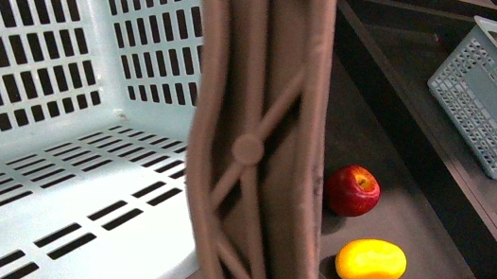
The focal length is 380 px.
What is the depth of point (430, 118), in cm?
90.8
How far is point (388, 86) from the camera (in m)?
0.79
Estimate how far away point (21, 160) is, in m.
0.29
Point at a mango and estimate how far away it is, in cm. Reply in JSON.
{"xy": [371, 261], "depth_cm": 51.7}
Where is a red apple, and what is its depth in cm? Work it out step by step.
Pixel: (351, 189)
Edges: (333, 210), (371, 172)
Size in the image = sqrt((371 - 333)^2 + (210 - 172)^2) = 54 px
True size ≈ 8.4 cm
Depth = focal length * true size / size in the image = 380 * 8.4 / 54 = 59.1 cm
